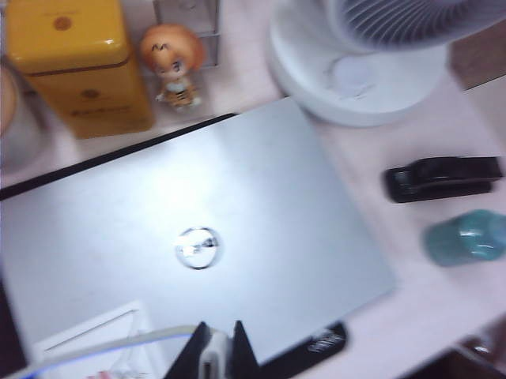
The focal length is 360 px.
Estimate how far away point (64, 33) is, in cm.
27.0
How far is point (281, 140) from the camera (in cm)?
38.6
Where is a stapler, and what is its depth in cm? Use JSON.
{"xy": [443, 177], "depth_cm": 37.5}
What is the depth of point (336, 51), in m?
0.392
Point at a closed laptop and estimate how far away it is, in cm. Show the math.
Position in the image: (190, 236)
Edges: (17, 321), (352, 202)
Span in the image = √((352 - 17)² + (321 - 202)²) = 356 px
Physical span ≈ 32.6 cm
Distance from the camera = focal length · physical span / span in the image = 360 · 32.6 / 356 = 33.0 cm
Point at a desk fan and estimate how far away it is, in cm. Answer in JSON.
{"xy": [371, 46], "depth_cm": 32.3}
